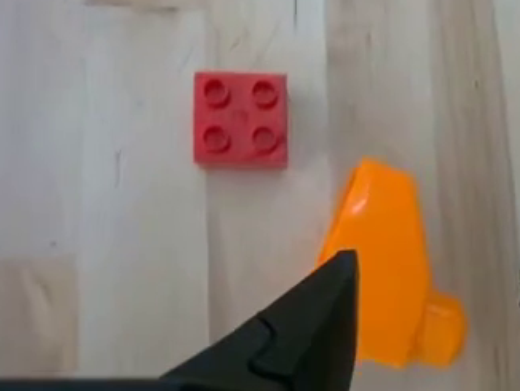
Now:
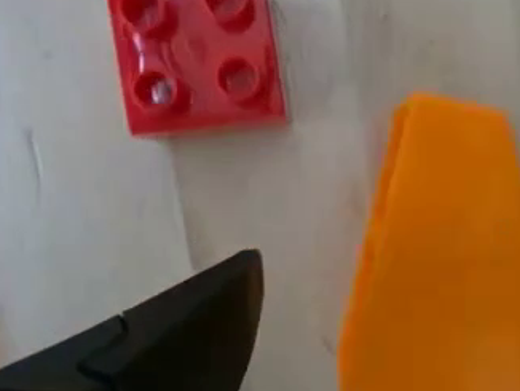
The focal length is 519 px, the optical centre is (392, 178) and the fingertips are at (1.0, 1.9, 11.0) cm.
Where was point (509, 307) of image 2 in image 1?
[405, 294]
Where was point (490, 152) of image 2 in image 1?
[403, 199]
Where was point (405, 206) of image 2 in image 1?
[357, 230]
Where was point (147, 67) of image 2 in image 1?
[212, 124]
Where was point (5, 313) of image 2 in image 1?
[77, 262]
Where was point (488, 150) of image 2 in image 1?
[402, 198]
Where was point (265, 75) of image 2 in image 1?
[279, 139]
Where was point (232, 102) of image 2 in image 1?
[256, 151]
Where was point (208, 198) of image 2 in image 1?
[225, 206]
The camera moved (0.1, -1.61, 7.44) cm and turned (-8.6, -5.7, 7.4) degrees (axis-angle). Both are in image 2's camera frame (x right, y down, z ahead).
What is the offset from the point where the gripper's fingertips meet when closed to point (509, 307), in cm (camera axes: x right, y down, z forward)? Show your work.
Same point in image 1: (405, 294)
Lens distortion: small
With the camera's turn undone = (405, 294) rotated by (8.6, 5.7, -7.4) degrees = (466, 209)
Shift in y = 209 - 307 = -98 px
Pixels from centre = 209 - 178 = 31 px
Depth = (focal length * move down - pixels from centre * move ahead) / shift = (519 * (-1.61) - 31 * 7.44) / (-98) = (-835.59 - 230.64) / (-98) = -1066.23 / (-98) = 10.9 cm
Right of the camera = (x - centre x) * depth / focal length = (509 - 392) * 10.9 / 519 = 2.5 cm
Down from the camera = (y - centre y) * depth / focal length = (307 - 178) * 10.9 / 519 = 2.7 cm
From the fingertips = (right, down, depth) - fingertips = (2.5, 2.7, 10.9) - (1.0, 1.9, 11.0) = (1.5, 0.8, -0.1) cm
Between the fingers? yes
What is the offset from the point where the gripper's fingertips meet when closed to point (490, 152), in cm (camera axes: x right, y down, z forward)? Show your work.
Same point in image 1: (403, 199)
Lens distortion: small
With the camera's turn undone = (403, 199) rotated by (8.6, 5.7, -7.4) degrees = (453, 116)
Shift in x = 453 - 490 = -37 px
Pixels from centre = 453 - 392 = 61 px
Depth = (focal length * move right - pixels from centre * move ahead) / shift = (519 * 0.1 - 61 * 7.44) / (-37) = (51.9 - 453.84) / (-37) = -401.94 / (-37) = 10.9 cm
Right of the camera = (x - centre x) * depth / focal length = (490 - 392) * 10.9 / 519 = 2.1 cm
Down from the camera = (y - centre y) * depth / focal length = (152 - 178) * 10.9 / 519 = -0.5 cm
From the fingertips = (right, down, depth) - fingertips = (2.1, -0.5, 10.9) - (1.0, 1.9, 11.0) = (1.1, -2.4, -0.1) cm
Between the fingers? no
